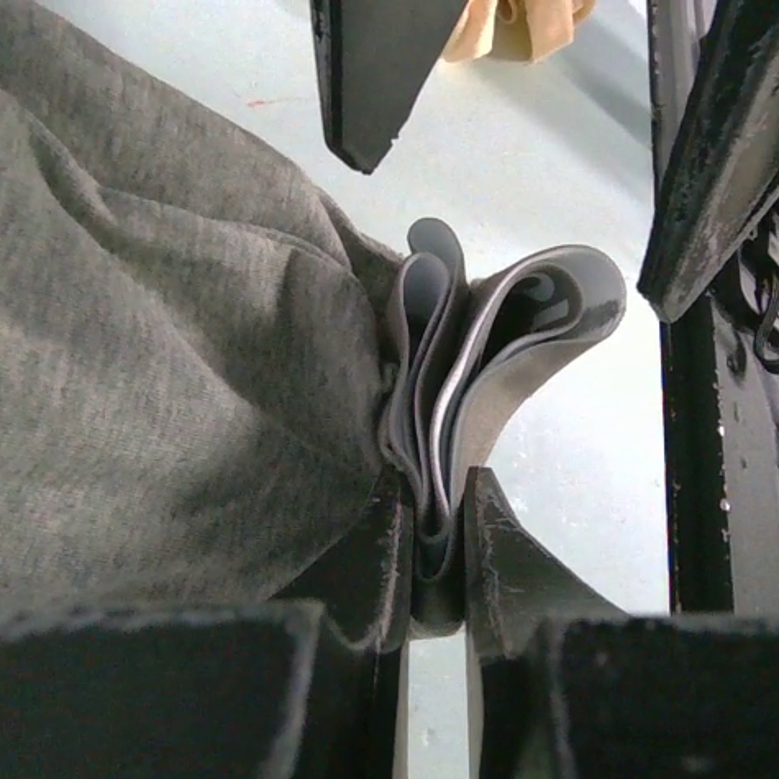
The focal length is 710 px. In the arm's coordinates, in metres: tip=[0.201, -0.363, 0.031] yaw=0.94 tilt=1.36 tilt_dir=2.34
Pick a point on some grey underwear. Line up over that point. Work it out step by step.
Grey underwear: at (82, 378)
Where the gripper would land: (373, 513)
Error right in the image ≈ -0.072 m
Error up in the image ≈ 0.003 m
Image right, in the arm's axes = (cos(yaw), sin(yaw)) = (cos(0.94), sin(0.94)) = (0.590, 0.808)
Image up, in the arm's axes = (-sin(yaw), cos(yaw)) = (-0.808, 0.590)
Move = error right × image right + error up × image up = -0.072 × (0.590, 0.808) + 0.003 × (-0.808, 0.590) = (-0.045, -0.056) m
Target = tip + move = (0.201, -0.363) + (-0.045, -0.056) = (0.156, -0.419) m
Length of the move = √((-0.045)² + (-0.056)²) = 0.072 m
Lined up to begin with (within 0.02 m)? 0.072 ≥ 0.02, so no
